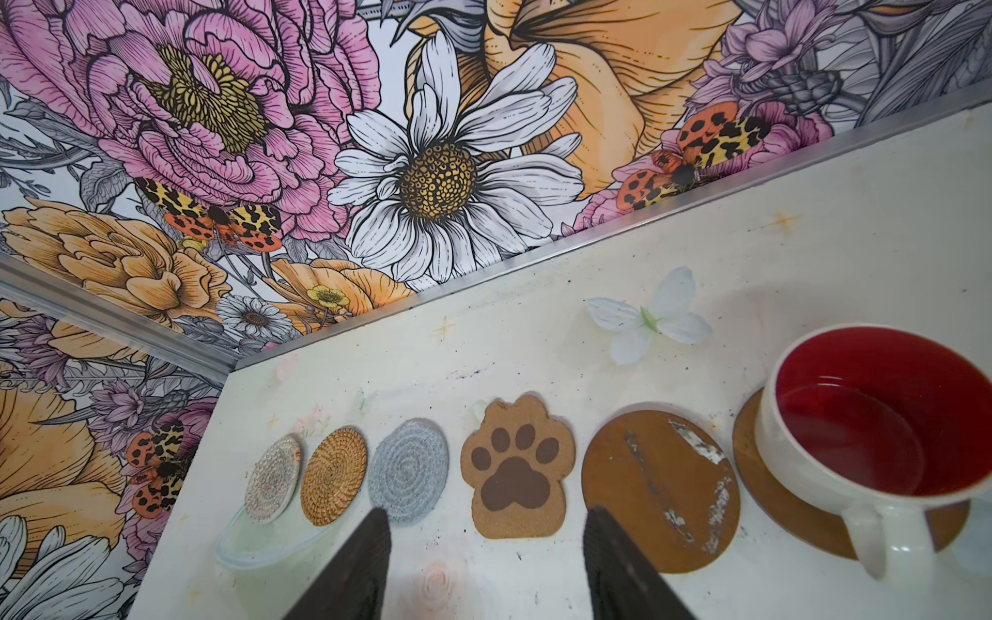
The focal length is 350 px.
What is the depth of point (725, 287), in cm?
32.3
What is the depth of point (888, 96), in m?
0.333
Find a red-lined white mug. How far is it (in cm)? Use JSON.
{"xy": [873, 433], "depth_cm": 22.2}
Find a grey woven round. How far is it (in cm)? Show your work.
Pixel: (408, 472)
Opposite edges: (374, 505), (445, 440)
Size in the image = √((445 - 374)² + (505 - 440)²) = 96 px
Real size ≈ 10.4 cm
Depth = focal length × real size / size in the image = 350 × 10.4 / 96 = 37.9 cm
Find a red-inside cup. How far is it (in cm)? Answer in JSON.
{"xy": [883, 399], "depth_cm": 22.0}
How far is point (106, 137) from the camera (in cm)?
36.8
